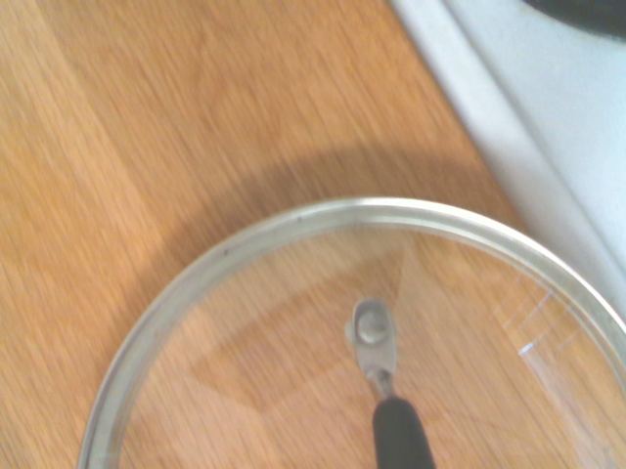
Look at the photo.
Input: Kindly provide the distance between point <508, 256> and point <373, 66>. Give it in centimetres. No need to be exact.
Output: Around 8 centimetres
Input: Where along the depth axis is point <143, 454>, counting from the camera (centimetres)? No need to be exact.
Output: Around 18 centimetres
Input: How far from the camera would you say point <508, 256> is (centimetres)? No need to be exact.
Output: Around 19 centimetres
